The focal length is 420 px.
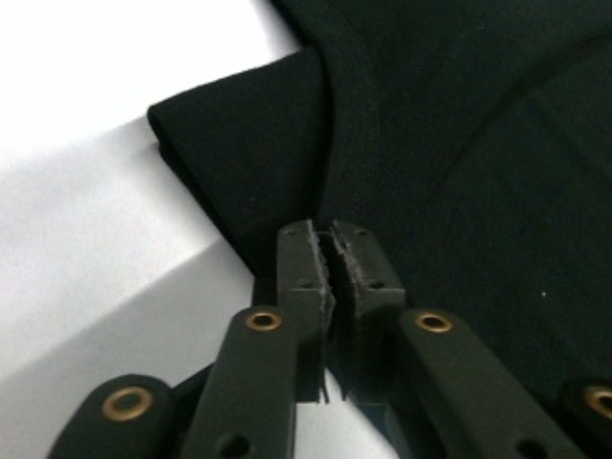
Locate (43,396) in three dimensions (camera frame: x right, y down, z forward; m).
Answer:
(-0.058, 0.037, 0.087)

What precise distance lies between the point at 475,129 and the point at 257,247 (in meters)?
0.13

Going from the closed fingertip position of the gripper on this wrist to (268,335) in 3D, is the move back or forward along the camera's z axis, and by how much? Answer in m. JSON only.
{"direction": "back", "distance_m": 0.049}

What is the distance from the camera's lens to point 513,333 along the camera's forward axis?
0.14 metres

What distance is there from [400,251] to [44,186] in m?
0.10

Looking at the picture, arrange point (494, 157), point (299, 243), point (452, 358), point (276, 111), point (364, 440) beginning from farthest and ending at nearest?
point (494, 157), point (276, 111), point (364, 440), point (299, 243), point (452, 358)

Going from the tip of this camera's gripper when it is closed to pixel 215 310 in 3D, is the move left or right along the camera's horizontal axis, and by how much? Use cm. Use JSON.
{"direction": "left", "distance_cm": 2.9}

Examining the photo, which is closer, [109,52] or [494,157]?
[109,52]

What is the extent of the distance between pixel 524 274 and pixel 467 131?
63 millimetres

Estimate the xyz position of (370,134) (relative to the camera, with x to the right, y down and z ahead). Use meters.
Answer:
(0.023, -0.034, 0.151)

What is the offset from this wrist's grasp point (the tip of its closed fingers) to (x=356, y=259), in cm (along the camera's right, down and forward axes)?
(0.6, 0.0, -2.9)

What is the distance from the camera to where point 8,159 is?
0.337ft

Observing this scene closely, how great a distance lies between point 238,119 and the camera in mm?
122

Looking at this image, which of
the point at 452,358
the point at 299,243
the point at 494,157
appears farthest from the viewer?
the point at 494,157

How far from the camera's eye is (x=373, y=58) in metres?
0.17

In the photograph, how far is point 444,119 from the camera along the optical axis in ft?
0.57

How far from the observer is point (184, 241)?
0.373ft

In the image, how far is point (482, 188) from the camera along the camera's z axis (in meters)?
0.17

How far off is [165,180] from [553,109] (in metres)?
0.20

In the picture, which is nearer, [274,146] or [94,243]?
[94,243]

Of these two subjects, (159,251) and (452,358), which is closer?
(452,358)

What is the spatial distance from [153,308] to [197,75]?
0.08m

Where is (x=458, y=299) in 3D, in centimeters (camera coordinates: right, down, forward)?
(4.8, 2.2, 13.4)

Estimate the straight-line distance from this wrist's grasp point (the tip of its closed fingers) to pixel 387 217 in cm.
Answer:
3.3

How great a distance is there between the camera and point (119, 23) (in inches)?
5.20

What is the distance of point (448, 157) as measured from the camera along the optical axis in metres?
0.17
